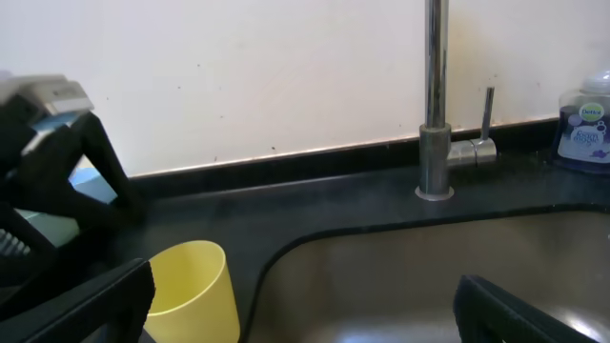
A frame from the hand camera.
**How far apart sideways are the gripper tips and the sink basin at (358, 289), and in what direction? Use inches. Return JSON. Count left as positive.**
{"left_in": -2.6}

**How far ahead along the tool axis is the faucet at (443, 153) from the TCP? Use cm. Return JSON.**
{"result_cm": 26.9}

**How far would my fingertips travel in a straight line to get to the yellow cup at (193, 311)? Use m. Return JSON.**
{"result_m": 0.147}

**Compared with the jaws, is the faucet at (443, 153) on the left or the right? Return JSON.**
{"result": "right"}

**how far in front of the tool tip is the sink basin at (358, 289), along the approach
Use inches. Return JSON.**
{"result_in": 8.4}

